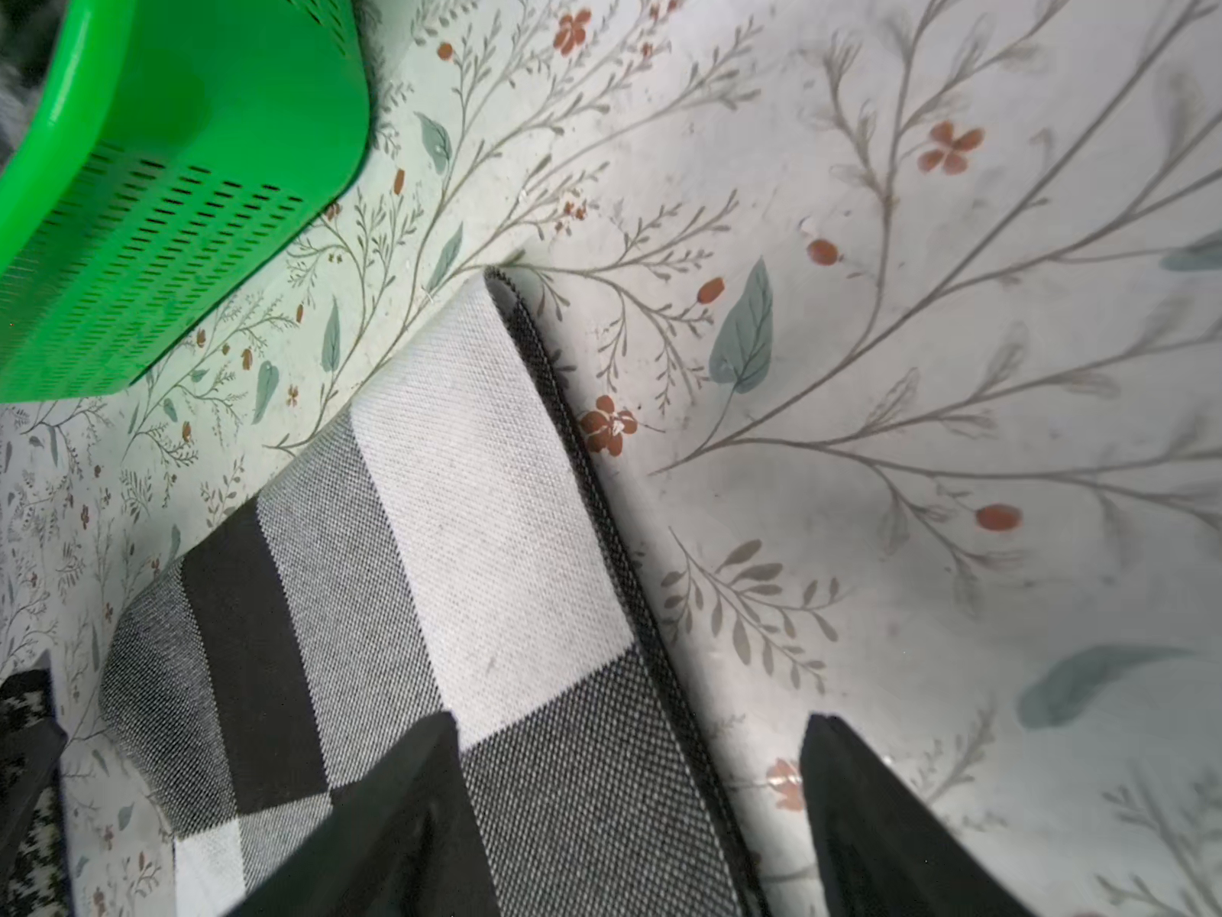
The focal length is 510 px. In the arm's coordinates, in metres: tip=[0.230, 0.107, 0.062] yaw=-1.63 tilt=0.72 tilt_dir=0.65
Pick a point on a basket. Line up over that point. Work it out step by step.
Basket: at (195, 141)
Where the gripper would land: (741, 658)
Error right in the picture ≈ -0.174 m
Error up in the picture ≈ 0.156 m
Picture right, in the arm's axes = (cos(yaw), sin(yaw)) = (cos(-1.63), sin(-1.63)) = (-0.059, -0.998)
Picture up, in the arm's axes = (-sin(yaw), cos(yaw)) = (0.998, -0.059)
Move = error right × picture right + error up × picture up = -0.174 × (-0.059, -0.998) + 0.156 × (0.998, -0.059) = (0.166, 0.164) m
New position = tip + move = (0.230, 0.107) + (0.166, 0.164) = (0.396, 0.271) m
Length of the move = √(0.166² + 0.164²) = 0.233 m
Already lined up (within 0.02 m)? 0.233 ≥ 0.02, so no
